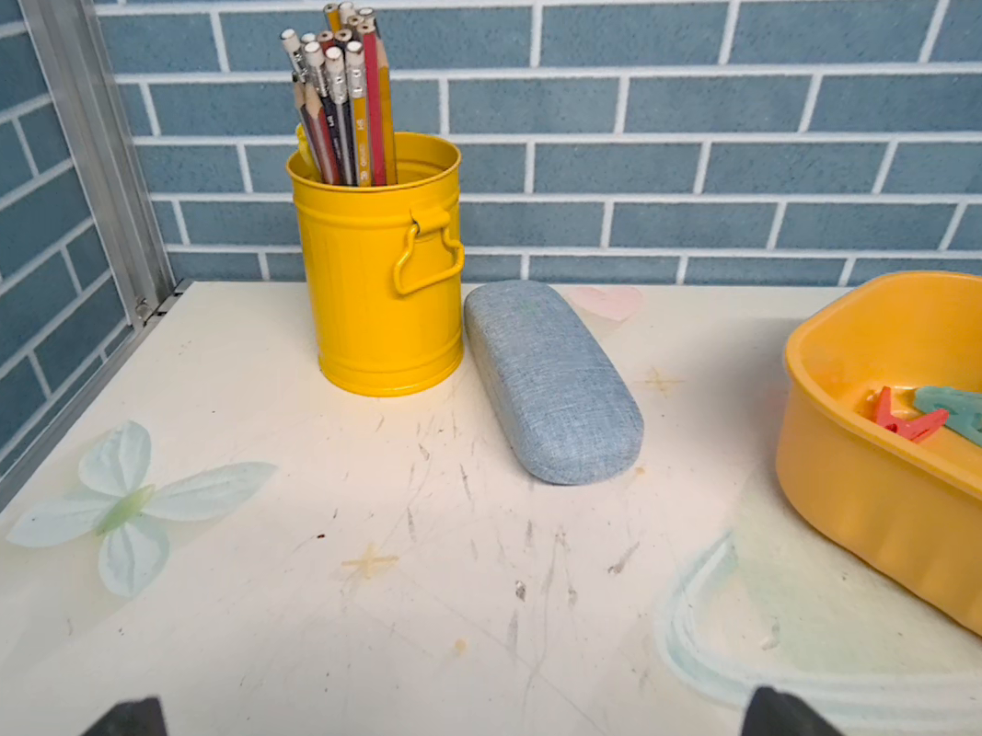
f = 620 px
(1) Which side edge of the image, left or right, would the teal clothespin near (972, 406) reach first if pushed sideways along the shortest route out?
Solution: Right.
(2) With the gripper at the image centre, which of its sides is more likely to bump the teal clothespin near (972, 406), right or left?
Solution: Right.
